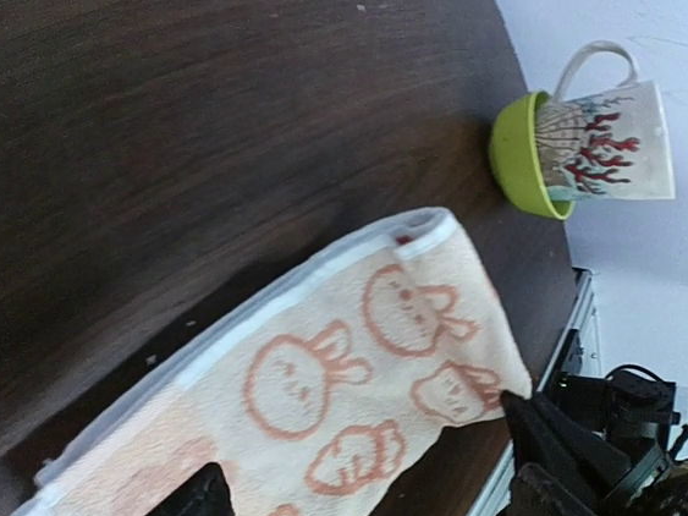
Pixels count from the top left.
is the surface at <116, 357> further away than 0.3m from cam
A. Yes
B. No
B
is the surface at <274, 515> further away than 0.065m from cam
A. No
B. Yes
B
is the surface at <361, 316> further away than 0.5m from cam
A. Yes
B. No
B
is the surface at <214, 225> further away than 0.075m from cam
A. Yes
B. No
A
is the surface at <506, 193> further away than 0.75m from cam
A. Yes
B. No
B
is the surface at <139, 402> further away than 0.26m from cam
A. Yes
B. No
B
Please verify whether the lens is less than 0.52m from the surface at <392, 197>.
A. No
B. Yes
B
